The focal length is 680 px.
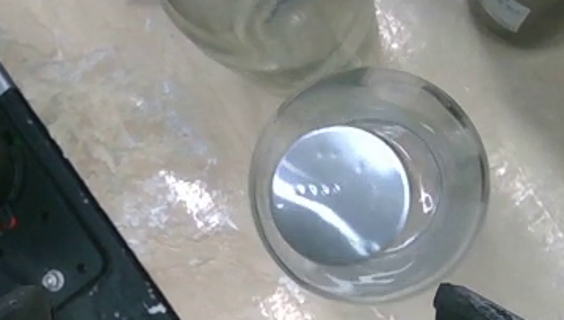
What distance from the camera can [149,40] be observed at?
1.376 feet

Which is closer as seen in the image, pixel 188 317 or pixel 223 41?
pixel 223 41

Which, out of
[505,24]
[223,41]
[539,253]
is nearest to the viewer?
[223,41]

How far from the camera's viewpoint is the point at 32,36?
17.05 inches

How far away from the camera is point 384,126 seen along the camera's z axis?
0.23 metres

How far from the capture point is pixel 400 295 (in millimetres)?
272

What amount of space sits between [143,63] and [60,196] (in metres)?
0.10

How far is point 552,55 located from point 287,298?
0.20 meters

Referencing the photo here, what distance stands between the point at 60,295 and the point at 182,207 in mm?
95

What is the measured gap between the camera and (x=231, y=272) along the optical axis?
15.98 inches

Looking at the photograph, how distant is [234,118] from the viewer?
16.08 inches

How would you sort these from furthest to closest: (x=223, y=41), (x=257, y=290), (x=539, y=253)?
(x=257, y=290) → (x=539, y=253) → (x=223, y=41)

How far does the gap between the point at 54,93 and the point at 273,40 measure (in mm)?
218

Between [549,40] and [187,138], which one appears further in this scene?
[187,138]

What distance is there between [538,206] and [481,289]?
55mm

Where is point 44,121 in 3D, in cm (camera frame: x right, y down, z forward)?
(-15.2, -2.4, 43.0)

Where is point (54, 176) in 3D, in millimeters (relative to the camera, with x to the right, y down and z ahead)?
(-144, 11, 424)

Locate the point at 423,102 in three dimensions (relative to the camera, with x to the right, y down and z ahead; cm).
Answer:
(5.0, -2.0, 24.9)

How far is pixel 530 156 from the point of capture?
0.38 metres

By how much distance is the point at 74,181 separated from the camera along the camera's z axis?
424 millimetres

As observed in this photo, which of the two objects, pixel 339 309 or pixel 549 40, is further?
pixel 339 309

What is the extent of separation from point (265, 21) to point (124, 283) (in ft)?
0.74

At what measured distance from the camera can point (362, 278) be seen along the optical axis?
0.819 feet
